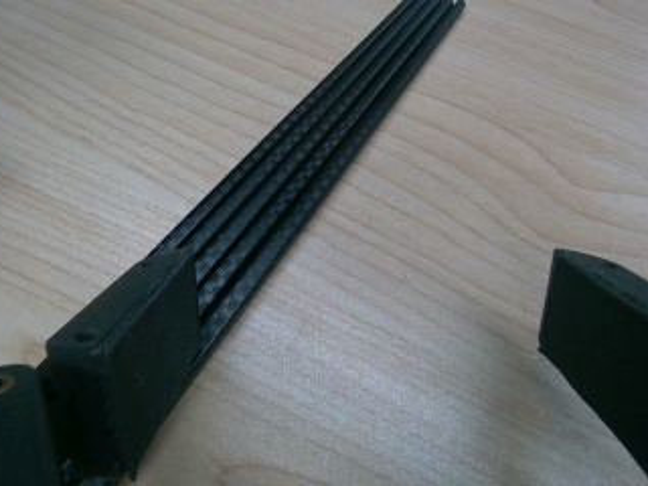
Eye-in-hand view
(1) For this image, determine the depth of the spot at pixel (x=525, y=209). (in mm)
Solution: Approximately 129 millimetres
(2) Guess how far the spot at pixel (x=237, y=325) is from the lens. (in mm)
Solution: Approximately 110 millimetres
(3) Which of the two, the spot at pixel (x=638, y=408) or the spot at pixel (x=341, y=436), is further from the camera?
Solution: The spot at pixel (x=341, y=436)
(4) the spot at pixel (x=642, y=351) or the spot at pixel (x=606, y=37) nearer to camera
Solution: The spot at pixel (x=642, y=351)
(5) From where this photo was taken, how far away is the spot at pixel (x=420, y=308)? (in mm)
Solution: Approximately 112 millimetres
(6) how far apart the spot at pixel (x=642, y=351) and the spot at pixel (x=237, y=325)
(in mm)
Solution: Approximately 83 millimetres
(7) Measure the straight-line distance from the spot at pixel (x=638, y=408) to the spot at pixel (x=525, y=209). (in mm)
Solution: Approximately 72 millimetres
